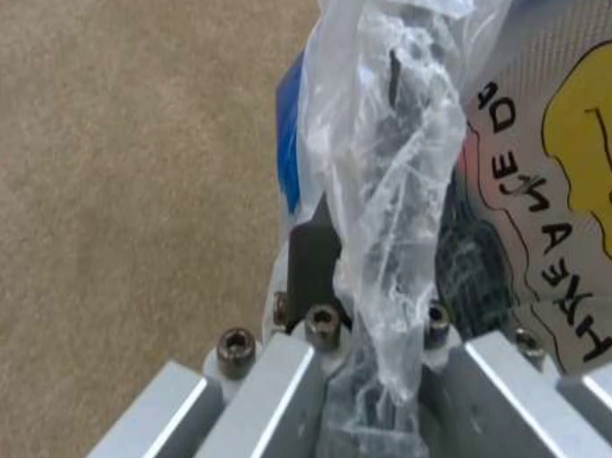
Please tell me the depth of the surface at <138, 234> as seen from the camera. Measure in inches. Around 15.9 inches
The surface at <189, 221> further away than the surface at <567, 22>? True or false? True
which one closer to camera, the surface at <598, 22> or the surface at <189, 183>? The surface at <598, 22>
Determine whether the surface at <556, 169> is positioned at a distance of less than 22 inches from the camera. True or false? True
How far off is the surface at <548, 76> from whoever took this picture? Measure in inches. Around 8.2 inches
